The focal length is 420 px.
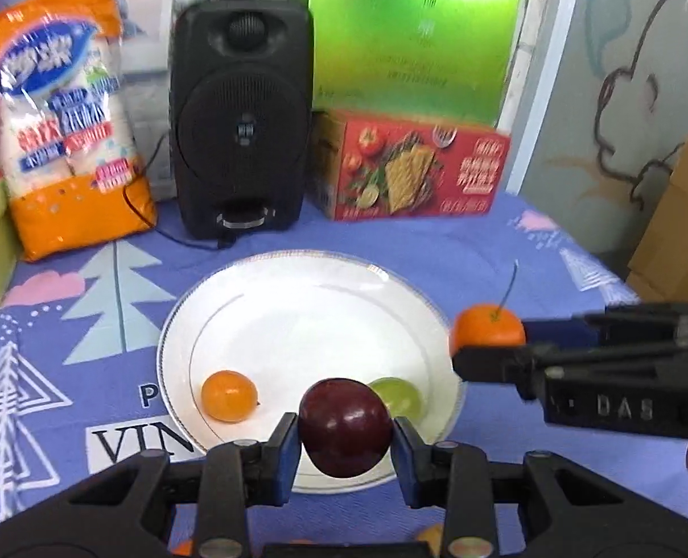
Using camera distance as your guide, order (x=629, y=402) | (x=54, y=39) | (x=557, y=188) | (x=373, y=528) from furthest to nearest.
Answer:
(x=557, y=188) → (x=54, y=39) → (x=373, y=528) → (x=629, y=402)

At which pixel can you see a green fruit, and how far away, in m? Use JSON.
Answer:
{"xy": [399, 395], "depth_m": 0.235}

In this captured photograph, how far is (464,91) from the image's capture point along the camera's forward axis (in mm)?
465

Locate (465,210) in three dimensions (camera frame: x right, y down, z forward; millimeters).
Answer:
(148, -86, 502)

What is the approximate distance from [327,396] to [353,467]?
0.025 m

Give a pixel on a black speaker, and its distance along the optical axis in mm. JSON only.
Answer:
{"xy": [242, 124], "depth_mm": 336}

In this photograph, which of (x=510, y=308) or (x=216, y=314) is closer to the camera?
(x=216, y=314)

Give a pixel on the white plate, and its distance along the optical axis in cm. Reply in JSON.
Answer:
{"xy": [313, 300], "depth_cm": 33.0}

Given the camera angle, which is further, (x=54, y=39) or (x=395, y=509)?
(x=54, y=39)

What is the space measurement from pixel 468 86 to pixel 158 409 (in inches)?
18.57

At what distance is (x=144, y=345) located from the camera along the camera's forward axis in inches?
10.89

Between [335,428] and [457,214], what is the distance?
418mm

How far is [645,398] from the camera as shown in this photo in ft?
0.331

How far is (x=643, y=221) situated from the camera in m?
1.007

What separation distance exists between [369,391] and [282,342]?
0.166 meters

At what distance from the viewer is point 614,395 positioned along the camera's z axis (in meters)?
0.111

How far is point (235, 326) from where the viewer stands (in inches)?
11.77

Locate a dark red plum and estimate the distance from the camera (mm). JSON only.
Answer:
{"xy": [345, 427], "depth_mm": 128}

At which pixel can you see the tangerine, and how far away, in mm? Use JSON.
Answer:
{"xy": [487, 329], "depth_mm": 183}

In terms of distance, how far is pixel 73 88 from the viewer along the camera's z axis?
0.949ft

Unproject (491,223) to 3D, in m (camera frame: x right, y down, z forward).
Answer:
(0.182, -0.072, 0.503)

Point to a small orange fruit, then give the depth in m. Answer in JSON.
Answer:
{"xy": [229, 395], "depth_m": 0.228}

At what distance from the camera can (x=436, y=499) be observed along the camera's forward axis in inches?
3.75
